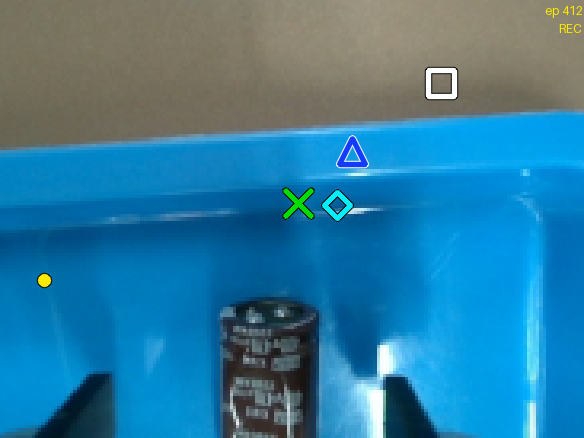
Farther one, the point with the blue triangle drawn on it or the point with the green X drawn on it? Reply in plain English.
In terms of distance to the camera, between the point with the blue triangle drawn on it and the point with the green X drawn on it the larger belongs to the point with the green X drawn on it.
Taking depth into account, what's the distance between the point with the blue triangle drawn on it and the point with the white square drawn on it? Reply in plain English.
The direct distance between the point with the blue triangle drawn on it and the point with the white square drawn on it works out to 0.051 meters.
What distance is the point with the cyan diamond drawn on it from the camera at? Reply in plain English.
The z-distance from the camera to the point with the cyan diamond drawn on it is 0.155 meters.
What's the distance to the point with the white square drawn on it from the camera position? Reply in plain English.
Relative to the camera, the point with the white square drawn on it sits at a depth of 0.153 meters.
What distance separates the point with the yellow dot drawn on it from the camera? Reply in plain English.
The estimated depth of the point with the yellow dot drawn on it from the camera is 0.155 meters.
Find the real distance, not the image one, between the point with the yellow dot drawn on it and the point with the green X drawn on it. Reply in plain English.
The Euclidean distance from the point with the yellow dot drawn on it to the point with the green X drawn on it measures 0.087 meters.
